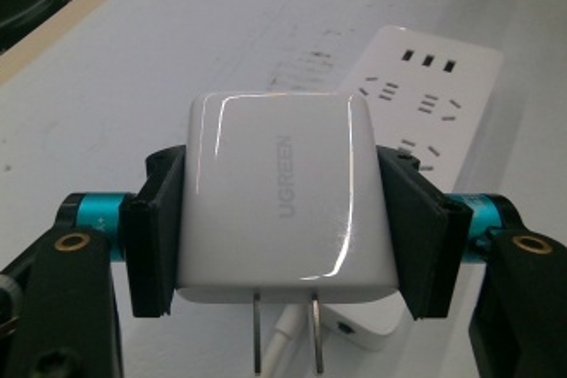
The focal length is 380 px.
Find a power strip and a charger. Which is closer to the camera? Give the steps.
Power strip: pixel (423, 76), depth ≈ 24.8 cm
Charger: pixel (283, 237), depth ≈ 8.8 cm
Depths: 8.8 < 24.8
Closer: charger
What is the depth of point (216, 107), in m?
0.104
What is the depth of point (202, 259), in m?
0.087
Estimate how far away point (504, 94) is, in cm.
27.0
